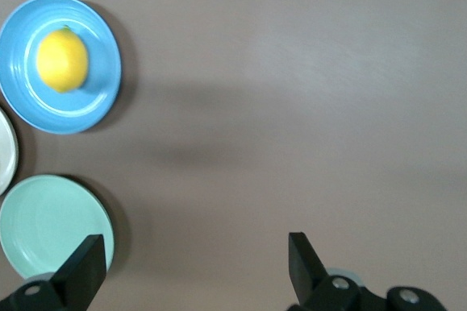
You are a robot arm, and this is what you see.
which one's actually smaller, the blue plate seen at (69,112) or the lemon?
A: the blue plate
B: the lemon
B

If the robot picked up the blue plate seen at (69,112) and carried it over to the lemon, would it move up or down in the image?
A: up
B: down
A

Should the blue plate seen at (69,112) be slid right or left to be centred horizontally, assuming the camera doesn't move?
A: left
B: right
B

